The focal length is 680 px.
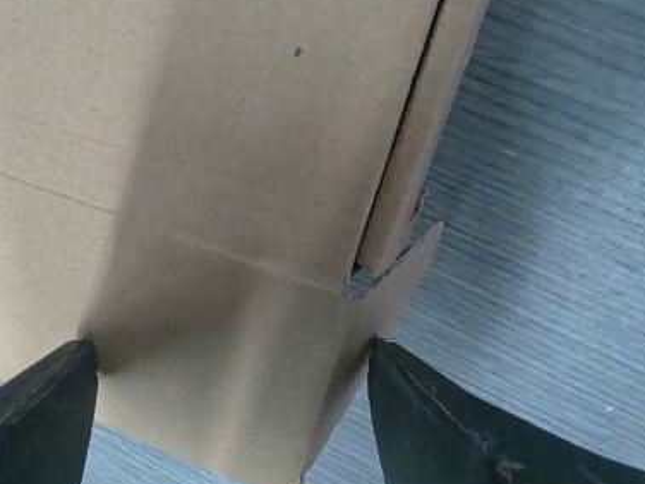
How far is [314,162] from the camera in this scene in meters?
0.101

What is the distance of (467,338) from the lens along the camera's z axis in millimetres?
188

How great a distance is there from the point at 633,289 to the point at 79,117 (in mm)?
137

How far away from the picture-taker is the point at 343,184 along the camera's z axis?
4.00 inches

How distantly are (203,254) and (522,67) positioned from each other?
0.095 metres

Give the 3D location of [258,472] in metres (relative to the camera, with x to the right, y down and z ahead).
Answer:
(-0.012, 0.042, 0.122)

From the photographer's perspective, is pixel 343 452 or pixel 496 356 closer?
pixel 496 356

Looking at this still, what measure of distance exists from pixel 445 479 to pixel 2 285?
86mm

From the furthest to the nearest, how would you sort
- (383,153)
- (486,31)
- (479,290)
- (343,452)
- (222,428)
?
(343,452) > (479,290) > (486,31) > (222,428) > (383,153)

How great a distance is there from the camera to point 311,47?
3.80 inches

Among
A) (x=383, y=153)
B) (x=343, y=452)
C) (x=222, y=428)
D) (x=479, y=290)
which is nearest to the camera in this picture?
(x=383, y=153)

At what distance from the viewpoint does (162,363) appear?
11.8 cm

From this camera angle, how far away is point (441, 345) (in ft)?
0.626

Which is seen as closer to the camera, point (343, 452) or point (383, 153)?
point (383, 153)

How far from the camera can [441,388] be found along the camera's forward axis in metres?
0.112

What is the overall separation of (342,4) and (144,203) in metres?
0.044

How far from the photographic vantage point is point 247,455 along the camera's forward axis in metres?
0.121

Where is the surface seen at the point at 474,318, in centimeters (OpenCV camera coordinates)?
(4.0, 2.1, 18.6)

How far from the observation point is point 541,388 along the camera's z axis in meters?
0.188

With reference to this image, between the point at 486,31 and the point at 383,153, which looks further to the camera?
the point at 486,31

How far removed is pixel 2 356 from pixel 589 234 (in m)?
0.138

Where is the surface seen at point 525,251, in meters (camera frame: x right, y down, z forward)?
(0.051, 0.003, 0.177)

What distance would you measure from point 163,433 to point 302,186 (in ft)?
0.184
